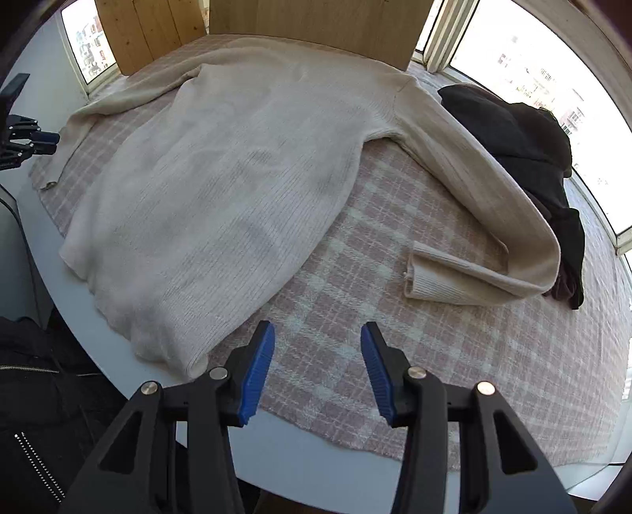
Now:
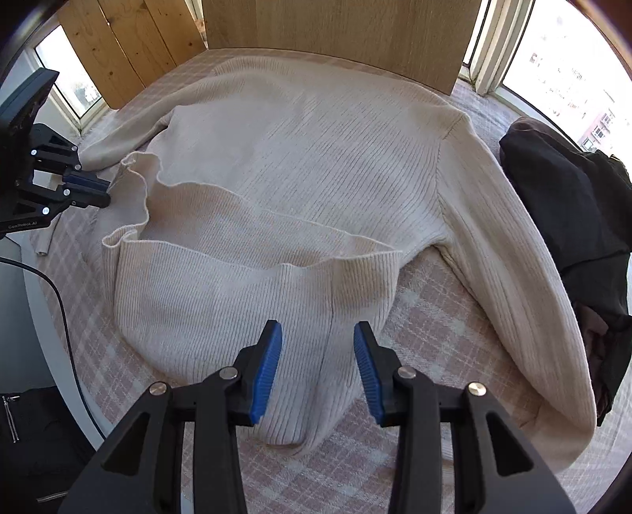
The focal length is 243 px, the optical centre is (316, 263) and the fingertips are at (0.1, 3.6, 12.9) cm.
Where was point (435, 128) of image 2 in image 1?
[392, 86]
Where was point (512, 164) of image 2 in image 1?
[448, 103]
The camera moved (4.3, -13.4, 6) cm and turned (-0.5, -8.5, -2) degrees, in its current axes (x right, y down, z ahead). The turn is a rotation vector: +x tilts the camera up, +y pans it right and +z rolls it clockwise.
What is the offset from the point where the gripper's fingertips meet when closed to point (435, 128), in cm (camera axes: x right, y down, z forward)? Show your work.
Same point in image 1: (392, 86)
Lens distortion: too large to triangulate
Depth by eye ~ 21.0 cm
Right of the camera ~ 12.9 cm
Down from the camera ~ -14.6 cm
Offset = (right, down, depth) - fingertips = (12.9, -14.6, 21.0) - (0.1, 3.6, 12.9) = (12.8, -18.2, 8.1) cm
Between the fingers? no
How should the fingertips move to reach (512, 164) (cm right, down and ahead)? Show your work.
Same point in image 1: (448, 103)
Lens distortion: too large to triangulate
Depth by eye ~ 17.5 cm
Right of the camera ~ 20.5 cm
Down from the camera ~ -10.3 cm
Offset = (right, down, depth) - fingertips = (20.5, -10.3, 17.5) - (0.1, 3.6, 12.9) = (20.4, -13.9, 4.6) cm
Between the fingers? no
